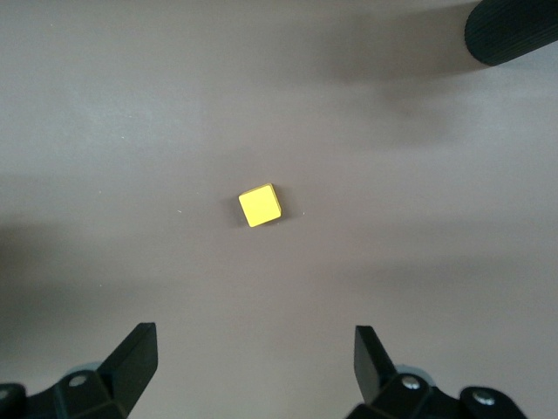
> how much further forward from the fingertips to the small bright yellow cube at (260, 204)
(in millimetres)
Around 329 millimetres
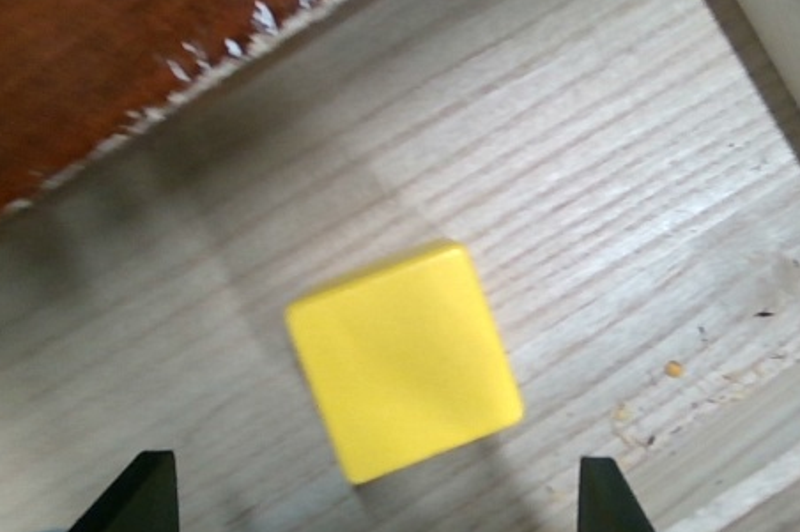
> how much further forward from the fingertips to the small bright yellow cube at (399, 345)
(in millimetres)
Around 12 millimetres
